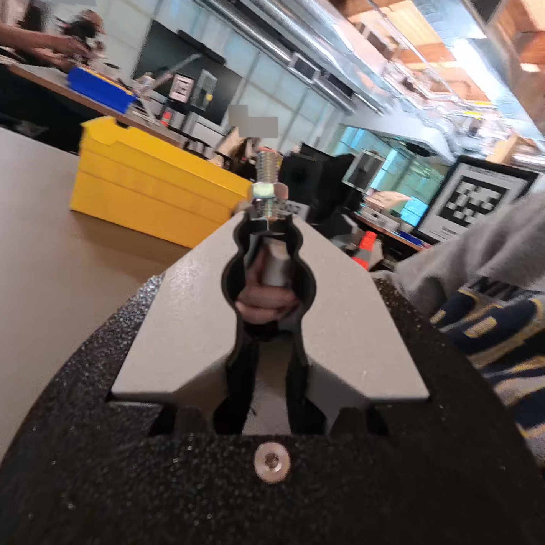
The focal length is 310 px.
**Question:** How far does the surface at (12, 89) sit from the bolt seen at (267, 177)?
**Answer:** ~205.7 cm

**Question:** How far does the yellow bin seen at (147, 194) sit from the surface at (494, 67)?
**Answer:** ~405.6 cm

**Question:** How far does the surface at (352, 335) sit from the surface at (442, 275)?
**Answer:** ~35.0 cm

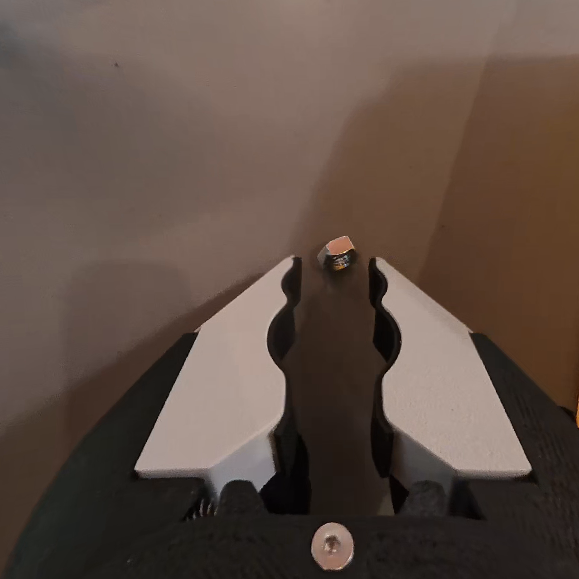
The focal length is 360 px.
**Question:** How far does the bench seen at (137, 140) sit from the nut seen at (336, 256)?
**Answer:** ~12.7 cm

**Question:** How far does the surface at (319, 1) sit from the surface at (174, 410)?
**Answer:** ~25.5 cm

**Question:** How far does the surface at (382, 171) sit from the surface at (239, 320)?
**Answer:** ~11.8 cm

